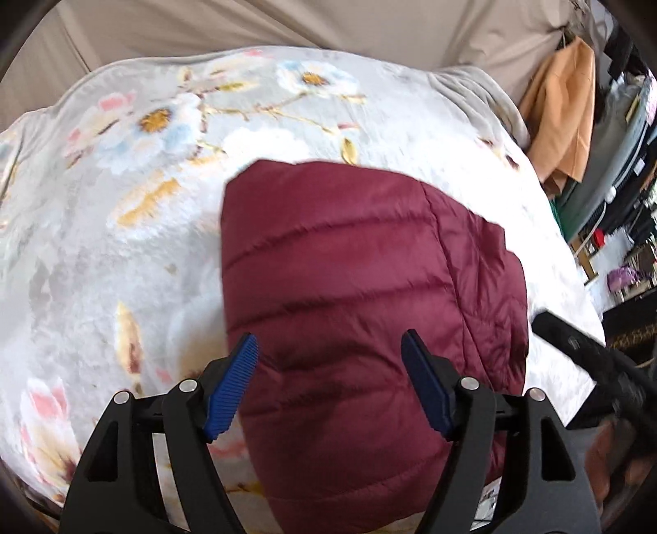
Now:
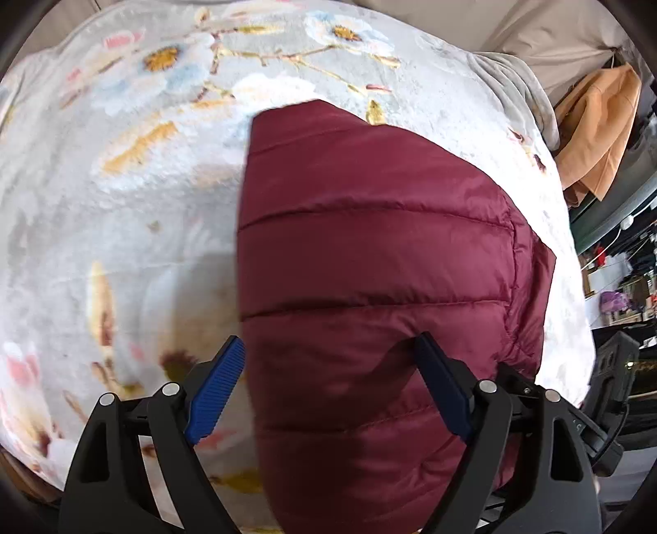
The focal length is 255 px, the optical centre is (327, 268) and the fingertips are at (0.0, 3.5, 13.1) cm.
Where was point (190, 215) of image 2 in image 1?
[201, 256]
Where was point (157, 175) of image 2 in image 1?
[168, 225]
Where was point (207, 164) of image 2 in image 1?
[210, 213]
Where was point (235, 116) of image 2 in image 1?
[229, 169]
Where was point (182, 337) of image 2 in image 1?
[204, 358]
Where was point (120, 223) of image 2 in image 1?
[140, 268]
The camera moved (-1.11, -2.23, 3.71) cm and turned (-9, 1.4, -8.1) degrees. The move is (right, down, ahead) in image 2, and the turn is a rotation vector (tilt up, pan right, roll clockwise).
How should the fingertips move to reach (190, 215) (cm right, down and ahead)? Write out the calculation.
Same point in image 1: (201, 256)
Lens distortion: too large to triangulate
Depth by eye ≈ 20.6 cm
Right of the camera ≈ -12.6 cm
Down from the camera ≈ -4.9 cm
From the fingertips = (right, down, depth) - fingertips = (-12.6, -4.9, 20.6) - (0.0, 3.5, 13.1) = (-12.6, -8.4, 7.5) cm
Between the fingers? no
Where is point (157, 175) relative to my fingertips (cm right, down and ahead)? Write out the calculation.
Same point in image 1: (168, 225)
Lens distortion: too large to triangulate
Depth by eye ≈ 20.7 cm
Right of the camera ≈ -17.6 cm
Down from the camera ≈ -9.6 cm
From the fingertips = (right, down, depth) - fingertips = (-17.6, -9.6, 20.7) - (0.0, 3.5, 13.1) = (-17.6, -13.1, 7.6) cm
Between the fingers? no
